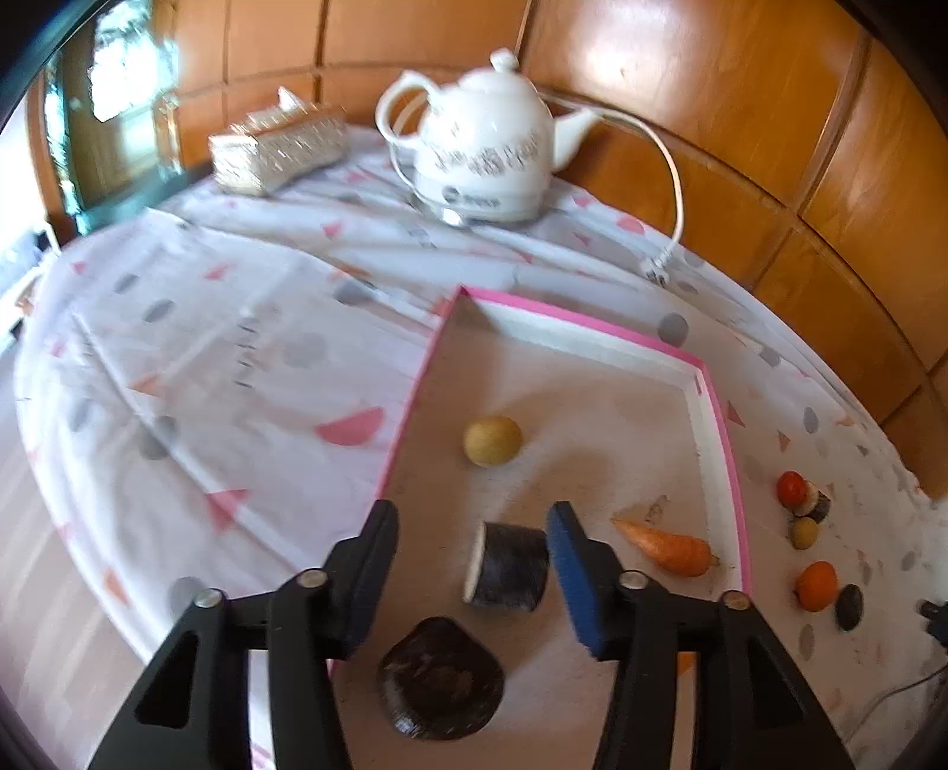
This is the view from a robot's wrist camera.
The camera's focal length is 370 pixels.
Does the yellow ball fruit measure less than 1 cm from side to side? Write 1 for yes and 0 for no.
0
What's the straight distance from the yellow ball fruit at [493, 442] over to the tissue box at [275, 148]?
44.3 cm
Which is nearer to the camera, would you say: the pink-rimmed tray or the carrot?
the carrot
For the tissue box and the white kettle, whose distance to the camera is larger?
the tissue box
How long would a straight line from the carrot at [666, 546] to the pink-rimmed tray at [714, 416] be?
10.0 cm
